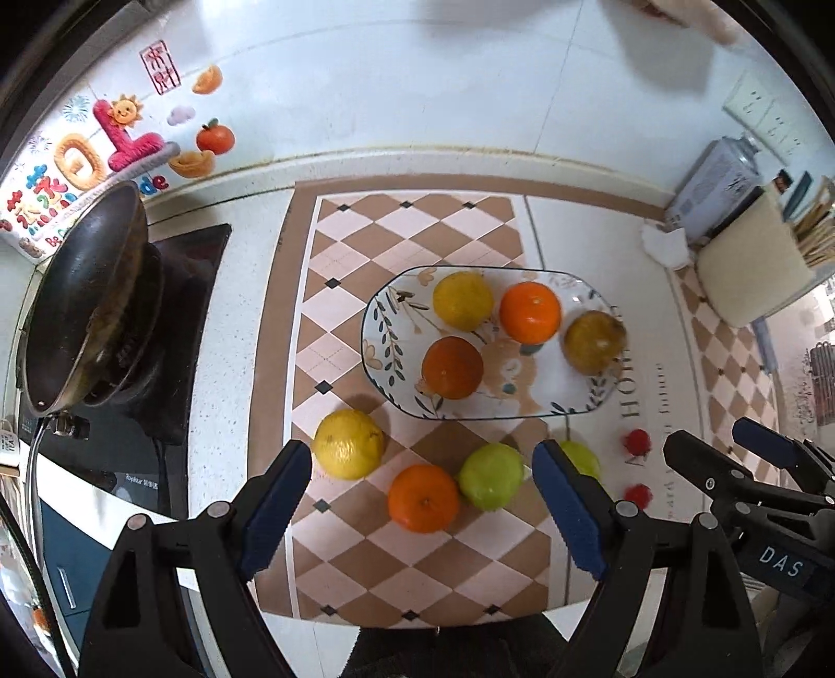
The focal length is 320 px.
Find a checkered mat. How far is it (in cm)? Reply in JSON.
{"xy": [366, 261], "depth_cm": 36.0}
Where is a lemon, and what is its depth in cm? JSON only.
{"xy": [348, 443], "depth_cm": 24.4}
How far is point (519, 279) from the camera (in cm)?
32.8
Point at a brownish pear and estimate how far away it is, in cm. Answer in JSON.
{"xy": [594, 341], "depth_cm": 26.4}
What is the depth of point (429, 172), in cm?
40.2
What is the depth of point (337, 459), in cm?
24.2
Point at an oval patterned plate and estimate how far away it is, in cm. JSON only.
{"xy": [386, 323], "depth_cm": 32.0}
